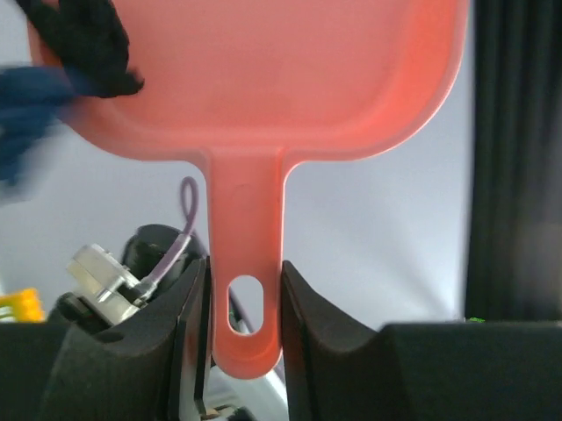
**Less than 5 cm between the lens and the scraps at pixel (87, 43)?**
Nope.

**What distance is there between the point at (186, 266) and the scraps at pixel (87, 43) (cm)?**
28 cm.

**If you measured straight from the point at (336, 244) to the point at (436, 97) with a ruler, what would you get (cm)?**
73 cm.

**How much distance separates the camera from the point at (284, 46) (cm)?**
14 cm.

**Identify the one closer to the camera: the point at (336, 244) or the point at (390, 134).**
The point at (390, 134).

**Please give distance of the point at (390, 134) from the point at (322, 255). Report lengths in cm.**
72 cm.

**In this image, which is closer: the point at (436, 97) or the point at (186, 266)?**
The point at (436, 97).

